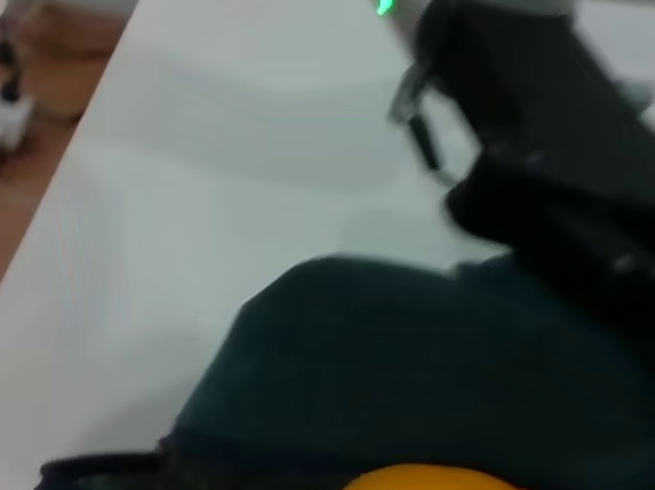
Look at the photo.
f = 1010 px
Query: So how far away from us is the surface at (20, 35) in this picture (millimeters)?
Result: 2099 mm.
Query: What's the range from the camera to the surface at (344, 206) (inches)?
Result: 22.6 in.
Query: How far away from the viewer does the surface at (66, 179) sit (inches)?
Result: 22.6 in.
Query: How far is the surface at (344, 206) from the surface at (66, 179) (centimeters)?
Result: 15.4 cm.
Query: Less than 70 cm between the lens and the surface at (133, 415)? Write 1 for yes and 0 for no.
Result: 1
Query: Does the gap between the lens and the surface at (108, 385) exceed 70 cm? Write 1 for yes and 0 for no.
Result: 0
